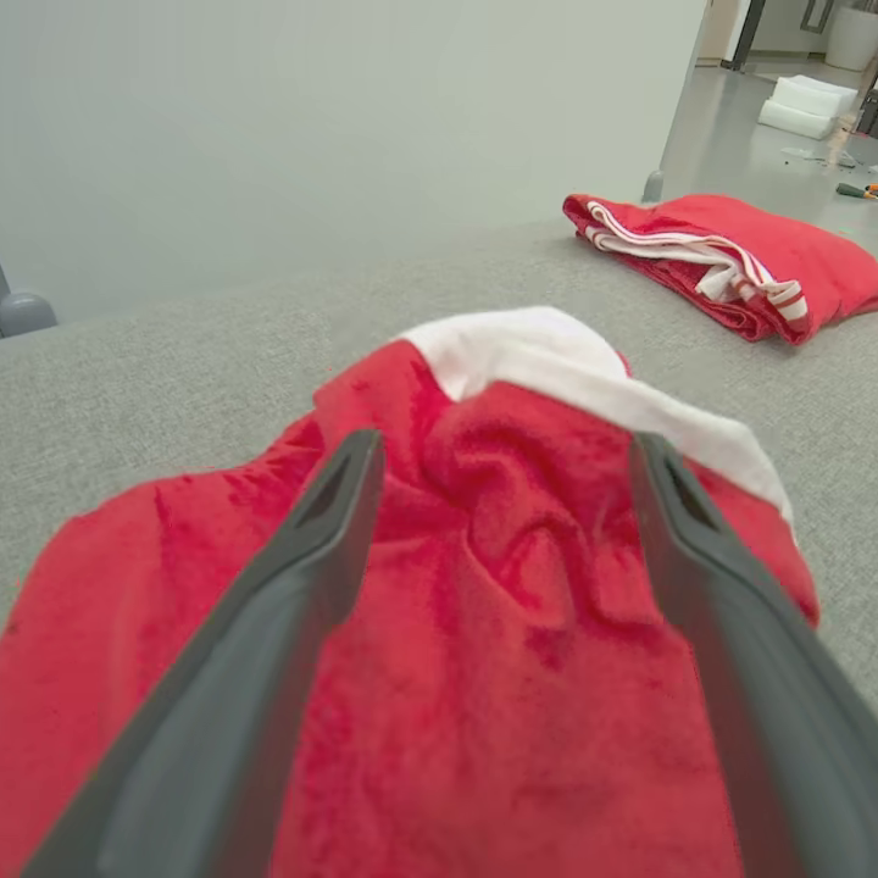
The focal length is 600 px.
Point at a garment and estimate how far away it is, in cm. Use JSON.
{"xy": [766, 272], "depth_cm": 33.0}
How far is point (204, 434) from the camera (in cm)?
22.1
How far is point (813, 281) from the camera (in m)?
0.353
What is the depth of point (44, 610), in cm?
11.1
